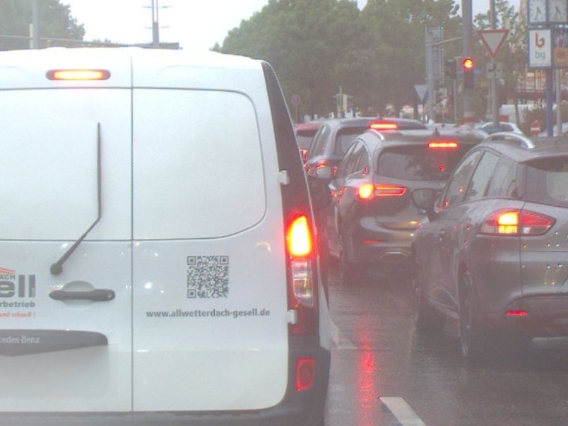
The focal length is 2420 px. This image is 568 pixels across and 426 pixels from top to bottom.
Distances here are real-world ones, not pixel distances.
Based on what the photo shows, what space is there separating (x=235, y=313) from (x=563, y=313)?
6240 millimetres

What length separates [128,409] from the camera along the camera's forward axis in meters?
8.69

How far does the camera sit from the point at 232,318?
28.5 ft

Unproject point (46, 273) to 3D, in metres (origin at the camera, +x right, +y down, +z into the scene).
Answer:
(-0.86, 0.22, 8.68)

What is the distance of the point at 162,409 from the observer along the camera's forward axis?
868 cm

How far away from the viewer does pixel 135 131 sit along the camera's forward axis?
8712 mm

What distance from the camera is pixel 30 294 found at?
28.5 ft

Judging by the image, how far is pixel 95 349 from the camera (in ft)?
28.3

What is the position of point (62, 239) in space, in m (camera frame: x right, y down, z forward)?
(-0.79, 0.10, 8.66)

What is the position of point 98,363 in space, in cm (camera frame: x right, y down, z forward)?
(-66, 54, 867)

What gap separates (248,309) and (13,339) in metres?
0.85

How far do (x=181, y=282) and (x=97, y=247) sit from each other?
328 millimetres

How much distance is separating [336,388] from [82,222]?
1094mm

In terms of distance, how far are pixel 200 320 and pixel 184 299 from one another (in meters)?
0.10

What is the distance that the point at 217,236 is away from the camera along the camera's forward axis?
8723 millimetres

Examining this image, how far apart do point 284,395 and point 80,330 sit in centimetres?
77

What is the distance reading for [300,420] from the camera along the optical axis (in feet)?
28.8

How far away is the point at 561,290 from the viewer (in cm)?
1465
